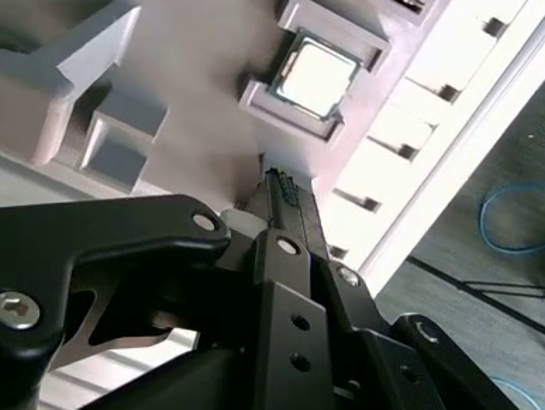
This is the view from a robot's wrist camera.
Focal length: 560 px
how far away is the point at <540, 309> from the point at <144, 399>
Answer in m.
1.529 metres
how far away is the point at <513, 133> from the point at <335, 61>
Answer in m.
1.070 metres
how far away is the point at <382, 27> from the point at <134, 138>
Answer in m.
0.150 metres
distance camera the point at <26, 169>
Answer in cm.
34.3 centimetres
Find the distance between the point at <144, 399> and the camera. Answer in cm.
7.2 centimetres
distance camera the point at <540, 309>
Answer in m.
1.417 metres
